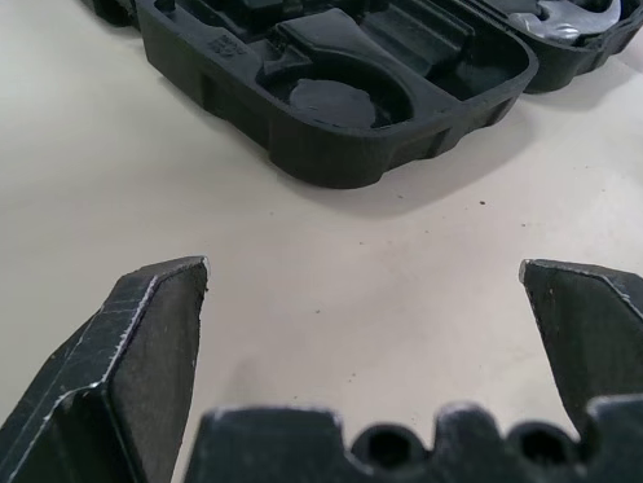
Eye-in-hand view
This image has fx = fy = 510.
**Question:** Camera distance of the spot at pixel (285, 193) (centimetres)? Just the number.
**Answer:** 17.2

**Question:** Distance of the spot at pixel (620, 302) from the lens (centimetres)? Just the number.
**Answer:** 7.2

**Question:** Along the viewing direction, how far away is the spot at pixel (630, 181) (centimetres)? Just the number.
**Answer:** 22.6

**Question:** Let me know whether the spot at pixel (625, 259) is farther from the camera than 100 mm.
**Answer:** Yes.

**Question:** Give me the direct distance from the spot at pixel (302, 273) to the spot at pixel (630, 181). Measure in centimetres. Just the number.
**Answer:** 16.8

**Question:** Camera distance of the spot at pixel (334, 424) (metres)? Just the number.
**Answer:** 0.052

